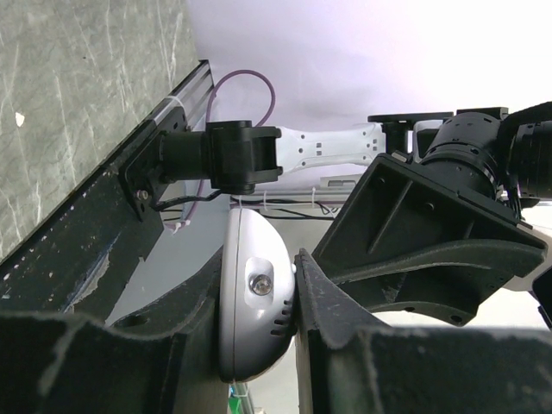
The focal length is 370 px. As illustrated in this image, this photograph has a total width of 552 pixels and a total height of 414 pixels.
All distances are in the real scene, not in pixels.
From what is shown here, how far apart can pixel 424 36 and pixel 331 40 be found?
15.7 centimetres

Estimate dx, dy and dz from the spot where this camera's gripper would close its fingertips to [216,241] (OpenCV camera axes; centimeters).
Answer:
(-11.2, 4.7, 57.1)

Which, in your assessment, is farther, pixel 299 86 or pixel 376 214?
pixel 299 86

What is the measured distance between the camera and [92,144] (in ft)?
1.17

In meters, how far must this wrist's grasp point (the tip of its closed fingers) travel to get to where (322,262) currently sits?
0.05

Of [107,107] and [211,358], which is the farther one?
[107,107]

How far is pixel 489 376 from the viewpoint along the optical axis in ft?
0.10

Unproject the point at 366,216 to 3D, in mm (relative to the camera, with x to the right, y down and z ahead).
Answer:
(48, 5, 199)

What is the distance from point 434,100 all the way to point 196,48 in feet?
1.45

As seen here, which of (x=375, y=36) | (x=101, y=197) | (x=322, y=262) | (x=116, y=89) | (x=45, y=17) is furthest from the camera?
(x=375, y=36)

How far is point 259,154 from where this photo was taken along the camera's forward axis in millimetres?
443

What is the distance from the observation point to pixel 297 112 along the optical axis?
72.7cm

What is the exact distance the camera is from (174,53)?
556 millimetres

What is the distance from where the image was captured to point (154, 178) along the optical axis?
45.9cm

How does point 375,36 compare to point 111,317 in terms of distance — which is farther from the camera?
point 375,36

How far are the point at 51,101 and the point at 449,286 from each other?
1.095 feet

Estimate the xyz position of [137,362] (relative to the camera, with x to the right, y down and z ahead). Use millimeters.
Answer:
(-17, 20, 47)

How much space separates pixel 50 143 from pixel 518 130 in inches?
13.95

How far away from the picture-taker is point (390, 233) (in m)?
0.20

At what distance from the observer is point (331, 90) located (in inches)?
27.39

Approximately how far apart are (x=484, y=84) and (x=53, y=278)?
0.71 meters

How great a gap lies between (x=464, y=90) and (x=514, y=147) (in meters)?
0.49

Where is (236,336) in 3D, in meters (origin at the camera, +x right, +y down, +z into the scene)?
(-0.010, 0.033, 0.093)

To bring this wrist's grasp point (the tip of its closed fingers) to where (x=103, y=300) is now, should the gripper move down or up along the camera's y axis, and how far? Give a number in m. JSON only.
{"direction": "down", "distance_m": 0.071}

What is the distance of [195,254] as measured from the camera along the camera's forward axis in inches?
24.24

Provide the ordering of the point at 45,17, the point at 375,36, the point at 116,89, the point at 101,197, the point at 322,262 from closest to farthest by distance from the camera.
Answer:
the point at 322,262
the point at 45,17
the point at 101,197
the point at 116,89
the point at 375,36

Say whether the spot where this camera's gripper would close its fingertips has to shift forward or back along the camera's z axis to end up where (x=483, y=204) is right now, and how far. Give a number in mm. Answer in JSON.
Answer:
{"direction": "forward", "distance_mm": 50}
